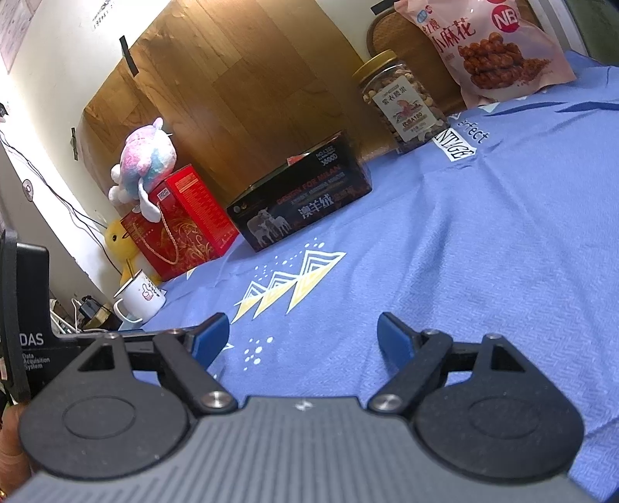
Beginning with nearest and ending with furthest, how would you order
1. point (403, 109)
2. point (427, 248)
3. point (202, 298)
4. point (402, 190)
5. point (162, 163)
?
point (427, 248)
point (402, 190)
point (403, 109)
point (202, 298)
point (162, 163)

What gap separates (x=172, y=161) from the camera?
547 millimetres

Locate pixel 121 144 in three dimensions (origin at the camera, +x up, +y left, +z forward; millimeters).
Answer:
(281, 476, 602)

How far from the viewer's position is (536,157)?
16.8cm

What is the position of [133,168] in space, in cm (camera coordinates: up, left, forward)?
(16.9, 34.8, 49.5)

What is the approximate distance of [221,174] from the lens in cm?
57.5

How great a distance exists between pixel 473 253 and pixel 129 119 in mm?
750

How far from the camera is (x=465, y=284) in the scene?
5.47 inches

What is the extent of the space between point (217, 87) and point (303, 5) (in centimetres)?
22.9

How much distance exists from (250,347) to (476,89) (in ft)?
1.429

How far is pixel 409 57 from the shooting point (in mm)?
354

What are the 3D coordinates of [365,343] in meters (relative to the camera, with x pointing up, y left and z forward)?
(-0.051, -0.034, 0.155)

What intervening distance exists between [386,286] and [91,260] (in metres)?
0.903

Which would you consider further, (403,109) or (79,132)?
(79,132)

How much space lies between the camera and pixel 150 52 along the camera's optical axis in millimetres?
455

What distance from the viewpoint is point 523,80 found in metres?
0.232

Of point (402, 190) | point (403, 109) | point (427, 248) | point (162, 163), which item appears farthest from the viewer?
point (162, 163)

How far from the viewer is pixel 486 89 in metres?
0.296

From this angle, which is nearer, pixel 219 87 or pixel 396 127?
pixel 396 127

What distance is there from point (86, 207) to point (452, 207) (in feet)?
3.213

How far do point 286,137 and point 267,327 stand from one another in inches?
14.70

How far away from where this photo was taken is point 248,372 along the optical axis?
0.200m
